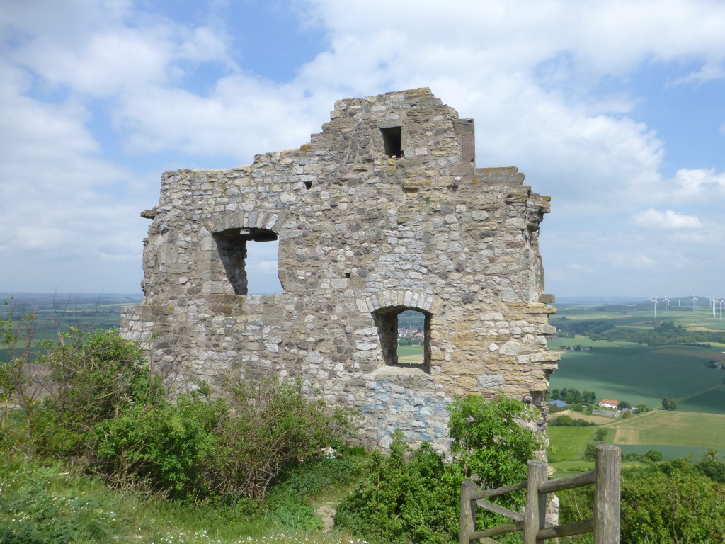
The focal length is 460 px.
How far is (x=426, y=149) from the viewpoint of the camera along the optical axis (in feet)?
24.1

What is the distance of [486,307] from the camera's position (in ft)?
22.6

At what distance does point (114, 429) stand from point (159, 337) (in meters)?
2.96

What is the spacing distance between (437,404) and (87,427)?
186 inches

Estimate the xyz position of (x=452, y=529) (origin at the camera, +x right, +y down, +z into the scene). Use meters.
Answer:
(0.99, 2.83, 5.03)

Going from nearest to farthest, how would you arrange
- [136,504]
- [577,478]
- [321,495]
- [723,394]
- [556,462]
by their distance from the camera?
[577,478] → [136,504] → [321,495] → [556,462] → [723,394]

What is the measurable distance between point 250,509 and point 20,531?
2691mm

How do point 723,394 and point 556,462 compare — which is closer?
point 556,462

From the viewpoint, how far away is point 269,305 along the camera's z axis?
8.02 m

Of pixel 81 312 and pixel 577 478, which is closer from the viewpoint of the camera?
pixel 577 478

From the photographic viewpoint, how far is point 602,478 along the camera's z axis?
301 cm

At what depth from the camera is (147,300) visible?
8727 mm

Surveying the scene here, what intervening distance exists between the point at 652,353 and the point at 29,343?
45648 mm

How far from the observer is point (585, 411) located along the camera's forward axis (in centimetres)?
2023

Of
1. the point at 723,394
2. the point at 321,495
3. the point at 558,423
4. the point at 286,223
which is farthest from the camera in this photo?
the point at 723,394

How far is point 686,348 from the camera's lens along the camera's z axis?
41625mm

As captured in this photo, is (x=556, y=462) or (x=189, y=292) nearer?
(x=189, y=292)

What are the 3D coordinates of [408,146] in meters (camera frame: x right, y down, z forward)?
(0.75, -2.04, 7.46)

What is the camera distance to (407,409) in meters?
7.13

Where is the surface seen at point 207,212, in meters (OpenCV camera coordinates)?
(-2.83, -1.10, 8.37)

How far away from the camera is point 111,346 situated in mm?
6320

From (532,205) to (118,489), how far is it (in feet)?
21.8

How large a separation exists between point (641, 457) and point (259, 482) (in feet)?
42.7
